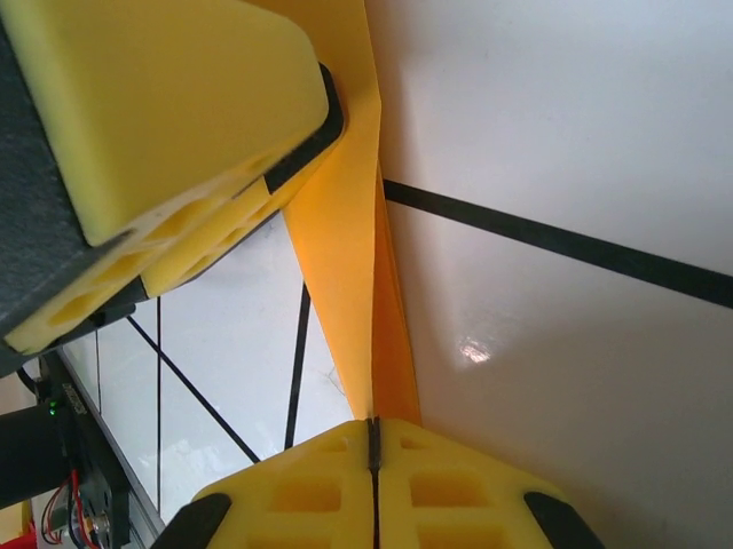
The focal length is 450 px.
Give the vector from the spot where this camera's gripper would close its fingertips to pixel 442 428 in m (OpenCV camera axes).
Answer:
(0.014, -0.003, 0.001)

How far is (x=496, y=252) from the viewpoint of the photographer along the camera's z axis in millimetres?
80

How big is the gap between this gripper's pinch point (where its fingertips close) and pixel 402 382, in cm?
1.4

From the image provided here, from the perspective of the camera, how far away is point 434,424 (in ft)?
0.314

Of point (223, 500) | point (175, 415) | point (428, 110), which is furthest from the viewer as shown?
point (175, 415)

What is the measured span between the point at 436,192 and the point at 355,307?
0.101 feet

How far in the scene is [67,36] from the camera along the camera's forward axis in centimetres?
4.8

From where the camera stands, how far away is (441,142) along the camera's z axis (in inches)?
3.35

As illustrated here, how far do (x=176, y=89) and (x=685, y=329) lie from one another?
0.074 metres

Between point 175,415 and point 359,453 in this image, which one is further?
point 175,415

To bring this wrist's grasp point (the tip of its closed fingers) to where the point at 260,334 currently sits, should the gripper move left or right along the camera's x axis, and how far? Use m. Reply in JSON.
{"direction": "left", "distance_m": 0.035}

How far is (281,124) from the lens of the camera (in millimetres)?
65

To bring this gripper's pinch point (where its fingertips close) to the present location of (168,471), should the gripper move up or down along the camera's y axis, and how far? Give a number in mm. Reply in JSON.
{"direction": "down", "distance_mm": 60}

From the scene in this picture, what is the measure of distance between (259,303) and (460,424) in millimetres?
74

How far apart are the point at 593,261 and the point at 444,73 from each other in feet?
0.141

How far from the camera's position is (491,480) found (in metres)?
0.066

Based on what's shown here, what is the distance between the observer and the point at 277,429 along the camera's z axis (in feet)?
0.465

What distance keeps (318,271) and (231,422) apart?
0.085 metres

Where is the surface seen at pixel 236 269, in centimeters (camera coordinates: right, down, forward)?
(-4.2, -0.3, 14.7)

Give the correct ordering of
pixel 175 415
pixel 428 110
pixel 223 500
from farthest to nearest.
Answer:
pixel 175 415, pixel 428 110, pixel 223 500

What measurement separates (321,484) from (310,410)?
0.057m

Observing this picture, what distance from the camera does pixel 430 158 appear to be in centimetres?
8.7

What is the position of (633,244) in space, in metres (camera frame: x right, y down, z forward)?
(0.038, -0.005, 0.064)

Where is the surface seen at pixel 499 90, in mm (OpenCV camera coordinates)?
(23, -32, 76)

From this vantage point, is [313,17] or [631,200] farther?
[313,17]

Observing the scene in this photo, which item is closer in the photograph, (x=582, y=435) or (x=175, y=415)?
(x=582, y=435)

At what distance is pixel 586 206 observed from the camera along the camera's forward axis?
0.224ft
